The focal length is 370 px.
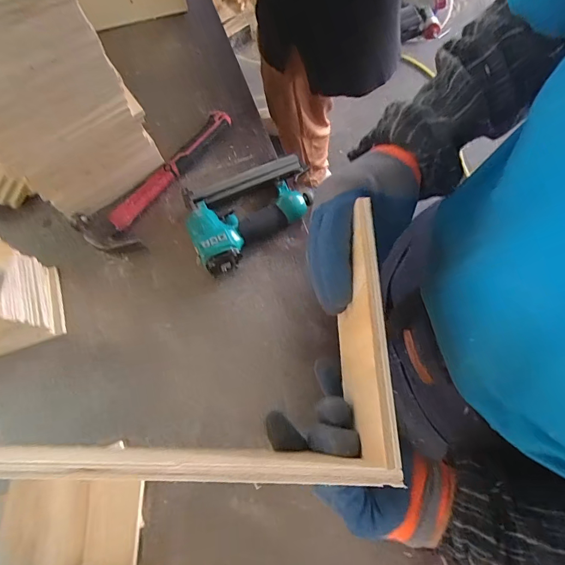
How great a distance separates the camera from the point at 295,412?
0.539 metres

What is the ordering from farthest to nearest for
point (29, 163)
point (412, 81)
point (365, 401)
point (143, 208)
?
point (412, 81) > point (143, 208) > point (29, 163) > point (365, 401)

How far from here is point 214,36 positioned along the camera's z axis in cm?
84.8

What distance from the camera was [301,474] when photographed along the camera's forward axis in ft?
0.715

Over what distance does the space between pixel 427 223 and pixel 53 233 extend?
616mm

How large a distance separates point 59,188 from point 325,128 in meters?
0.781

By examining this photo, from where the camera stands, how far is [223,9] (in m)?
1.784

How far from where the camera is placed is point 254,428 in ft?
1.775

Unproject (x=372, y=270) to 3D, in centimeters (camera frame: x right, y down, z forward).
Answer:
(6.4, -0.8, 26.5)

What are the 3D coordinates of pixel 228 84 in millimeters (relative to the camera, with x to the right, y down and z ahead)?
(-119, -434, 820)

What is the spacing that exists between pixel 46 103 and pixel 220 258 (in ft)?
0.951

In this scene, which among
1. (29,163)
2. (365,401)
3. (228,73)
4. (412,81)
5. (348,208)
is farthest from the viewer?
(412,81)

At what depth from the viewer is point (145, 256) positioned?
628 millimetres

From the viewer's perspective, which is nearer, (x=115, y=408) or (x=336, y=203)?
(x=336, y=203)

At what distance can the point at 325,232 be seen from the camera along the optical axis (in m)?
0.302

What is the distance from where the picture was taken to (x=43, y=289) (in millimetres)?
583

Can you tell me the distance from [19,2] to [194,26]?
0.532 metres

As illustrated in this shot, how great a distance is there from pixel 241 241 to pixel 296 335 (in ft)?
0.568

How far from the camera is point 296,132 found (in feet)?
3.464

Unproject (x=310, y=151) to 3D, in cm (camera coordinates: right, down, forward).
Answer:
(8.5, -40.5, 115.7)

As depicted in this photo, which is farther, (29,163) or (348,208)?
(29,163)

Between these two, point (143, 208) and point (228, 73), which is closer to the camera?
point (143, 208)

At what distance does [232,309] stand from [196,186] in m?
0.233
